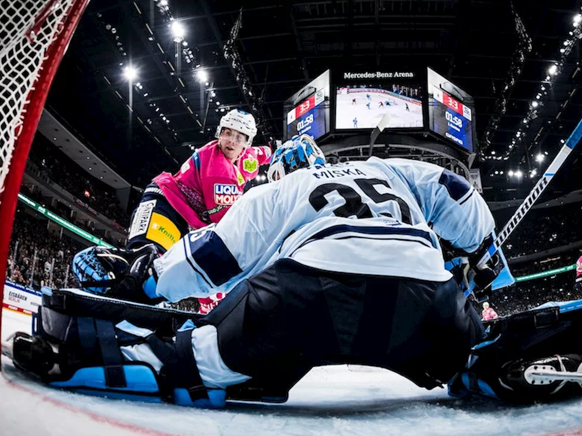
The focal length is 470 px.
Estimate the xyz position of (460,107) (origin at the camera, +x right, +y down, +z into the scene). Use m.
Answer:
(3.60, -2.36, 9.96)

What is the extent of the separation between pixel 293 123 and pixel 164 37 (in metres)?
4.96

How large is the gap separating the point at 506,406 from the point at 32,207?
14.4 metres

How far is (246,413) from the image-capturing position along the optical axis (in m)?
1.28

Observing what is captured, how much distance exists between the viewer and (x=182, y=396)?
1352 millimetres

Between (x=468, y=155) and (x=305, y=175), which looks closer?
(x=305, y=175)

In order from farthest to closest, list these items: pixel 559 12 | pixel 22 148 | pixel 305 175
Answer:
pixel 559 12
pixel 305 175
pixel 22 148

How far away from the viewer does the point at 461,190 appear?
177cm

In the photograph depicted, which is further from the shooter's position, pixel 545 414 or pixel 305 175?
pixel 305 175

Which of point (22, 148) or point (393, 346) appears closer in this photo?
point (22, 148)

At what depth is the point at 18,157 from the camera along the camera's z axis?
106 centimetres

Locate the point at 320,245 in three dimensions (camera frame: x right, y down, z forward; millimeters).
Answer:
(85, 78, 1335)

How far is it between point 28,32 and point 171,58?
1307cm

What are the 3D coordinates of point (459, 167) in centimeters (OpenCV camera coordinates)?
(378, -114, 1053)

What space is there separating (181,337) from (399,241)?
701mm

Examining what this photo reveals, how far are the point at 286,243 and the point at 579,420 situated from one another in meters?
0.86

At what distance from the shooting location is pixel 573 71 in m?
14.3

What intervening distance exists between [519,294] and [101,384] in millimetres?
24548

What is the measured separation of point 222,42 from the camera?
13087 mm

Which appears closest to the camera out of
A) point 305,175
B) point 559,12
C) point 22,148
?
point 22,148

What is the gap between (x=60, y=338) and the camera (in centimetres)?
132

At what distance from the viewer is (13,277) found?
344 inches

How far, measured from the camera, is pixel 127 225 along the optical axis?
1955 cm
